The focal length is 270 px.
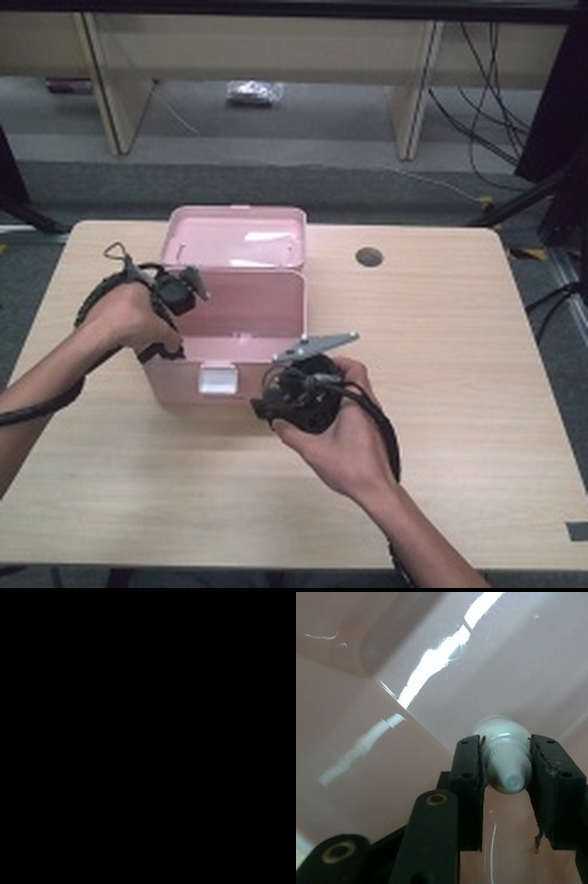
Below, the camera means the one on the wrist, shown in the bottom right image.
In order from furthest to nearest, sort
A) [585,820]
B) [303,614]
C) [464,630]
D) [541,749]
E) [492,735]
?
1. [464,630]
2. [303,614]
3. [492,735]
4. [541,749]
5. [585,820]

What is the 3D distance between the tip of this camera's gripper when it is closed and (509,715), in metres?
0.070

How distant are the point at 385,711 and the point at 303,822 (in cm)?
10.5

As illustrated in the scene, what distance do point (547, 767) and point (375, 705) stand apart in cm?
11.3

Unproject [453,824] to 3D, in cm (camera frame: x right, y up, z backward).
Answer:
(0.3, -2.0, -6.1)

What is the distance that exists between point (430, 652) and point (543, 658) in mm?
74

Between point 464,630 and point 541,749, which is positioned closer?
point 541,749

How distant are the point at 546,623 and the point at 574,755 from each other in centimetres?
9.0

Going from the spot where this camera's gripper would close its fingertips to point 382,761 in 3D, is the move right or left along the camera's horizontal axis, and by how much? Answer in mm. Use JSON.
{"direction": "left", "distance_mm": 52}

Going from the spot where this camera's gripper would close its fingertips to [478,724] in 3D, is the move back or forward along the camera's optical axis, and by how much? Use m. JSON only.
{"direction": "forward", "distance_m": 0.068}

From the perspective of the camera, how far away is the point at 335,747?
100 millimetres

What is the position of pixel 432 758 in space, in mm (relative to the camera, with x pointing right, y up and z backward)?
(-5, -12, -162)

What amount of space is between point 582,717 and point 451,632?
0.104 metres

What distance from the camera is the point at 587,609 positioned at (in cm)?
15.4

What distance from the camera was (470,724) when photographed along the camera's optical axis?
18.0cm

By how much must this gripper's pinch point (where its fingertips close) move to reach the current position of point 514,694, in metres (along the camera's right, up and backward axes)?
(0.021, 0.036, -0.061)

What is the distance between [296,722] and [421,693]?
9.9 cm

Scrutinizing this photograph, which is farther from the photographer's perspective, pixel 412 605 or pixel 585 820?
pixel 412 605

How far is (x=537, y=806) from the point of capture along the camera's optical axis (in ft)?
0.286

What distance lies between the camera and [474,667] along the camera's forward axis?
0.569 feet

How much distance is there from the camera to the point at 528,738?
4.24 inches

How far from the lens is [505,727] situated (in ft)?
0.367

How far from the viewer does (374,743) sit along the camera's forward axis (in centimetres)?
12.4

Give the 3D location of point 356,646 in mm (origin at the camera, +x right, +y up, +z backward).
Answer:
(-54, 59, -181)

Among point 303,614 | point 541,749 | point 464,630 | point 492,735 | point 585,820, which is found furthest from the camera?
point 464,630

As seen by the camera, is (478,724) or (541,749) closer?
(541,749)

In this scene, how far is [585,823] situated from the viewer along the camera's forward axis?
63 millimetres
